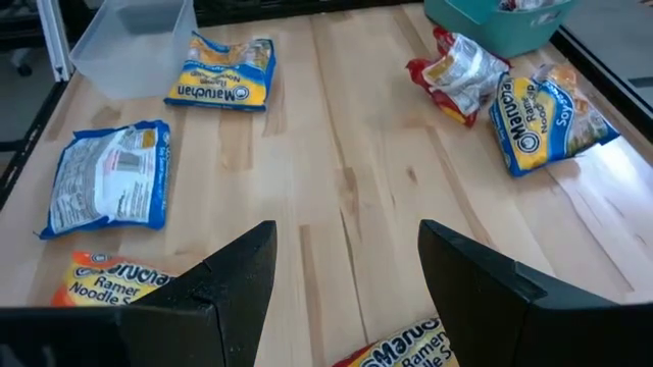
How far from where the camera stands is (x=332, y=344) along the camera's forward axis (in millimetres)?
264

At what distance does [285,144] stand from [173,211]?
0.142 metres

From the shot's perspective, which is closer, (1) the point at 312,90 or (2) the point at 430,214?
(2) the point at 430,214

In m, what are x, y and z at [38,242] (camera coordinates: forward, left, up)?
(0.331, 0.287, -0.062)

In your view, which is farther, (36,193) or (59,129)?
(59,129)

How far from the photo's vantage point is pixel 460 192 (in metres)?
0.345

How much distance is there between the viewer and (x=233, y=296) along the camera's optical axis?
0.222 ft

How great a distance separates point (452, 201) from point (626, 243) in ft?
0.511

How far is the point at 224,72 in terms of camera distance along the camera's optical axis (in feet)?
1.387

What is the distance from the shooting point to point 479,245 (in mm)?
85

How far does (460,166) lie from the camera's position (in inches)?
14.32

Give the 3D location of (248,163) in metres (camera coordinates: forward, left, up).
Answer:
(0.380, 0.087, 0.019)

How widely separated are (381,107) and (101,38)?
40.3cm

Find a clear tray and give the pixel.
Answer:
[138, 37]

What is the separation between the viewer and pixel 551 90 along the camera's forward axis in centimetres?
33.8

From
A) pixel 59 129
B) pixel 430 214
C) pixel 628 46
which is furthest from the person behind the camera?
pixel 628 46

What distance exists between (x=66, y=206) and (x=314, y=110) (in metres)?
0.285

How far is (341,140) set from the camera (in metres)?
0.396
